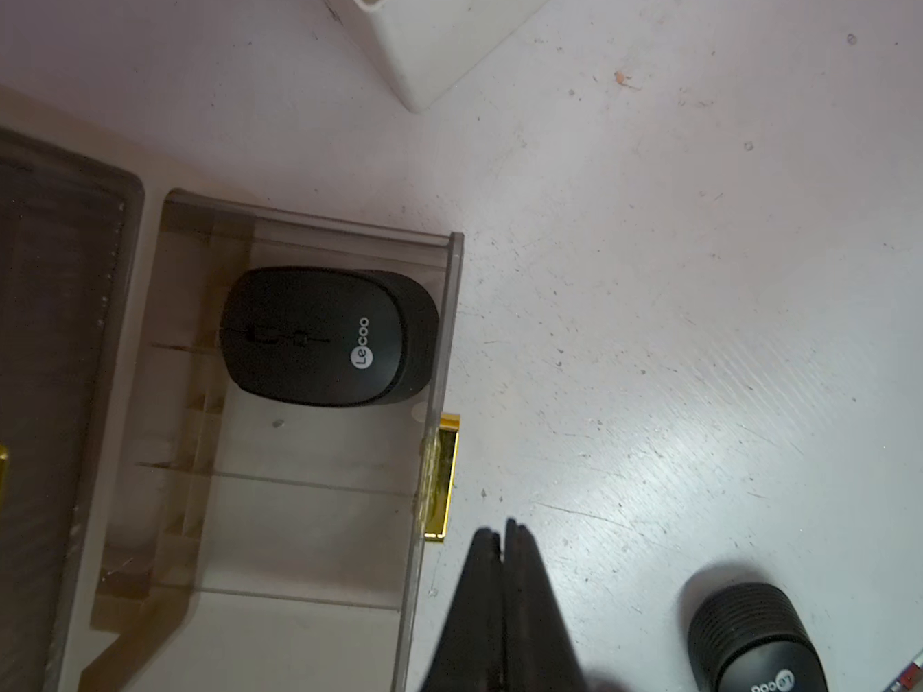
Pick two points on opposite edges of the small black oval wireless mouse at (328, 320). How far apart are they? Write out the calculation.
Actual size ≈ 5.7 cm
Endpoints: (324, 406), (332, 269)
Apparent size = √((332 - 324)² + (406 - 269)²) = 137 px
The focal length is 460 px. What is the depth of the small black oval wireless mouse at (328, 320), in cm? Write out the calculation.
Distance from the camera = focal length · actual size / apparent size = 460 · 5.7 / 137 = 19.1 cm
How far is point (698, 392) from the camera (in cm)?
25.0
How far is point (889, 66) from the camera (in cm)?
25.5
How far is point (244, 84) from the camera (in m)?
0.245
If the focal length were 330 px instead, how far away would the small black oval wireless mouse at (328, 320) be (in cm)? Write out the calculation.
Distance from the camera = focal length · actual size / apparent size = 330 · 5.7 / 137 = 13.7 cm
